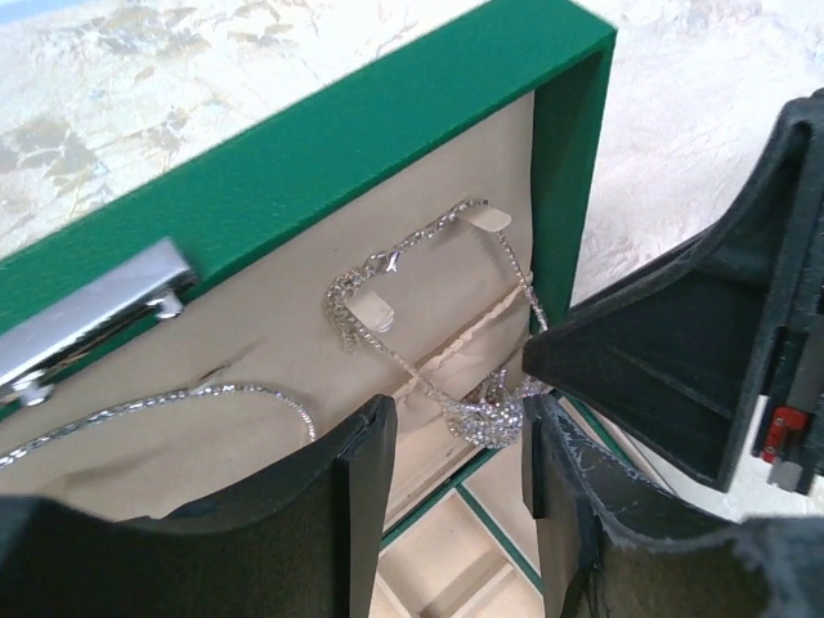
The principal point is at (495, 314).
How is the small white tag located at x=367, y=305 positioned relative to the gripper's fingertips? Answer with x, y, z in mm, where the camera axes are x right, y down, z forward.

(-25, -27, -5)

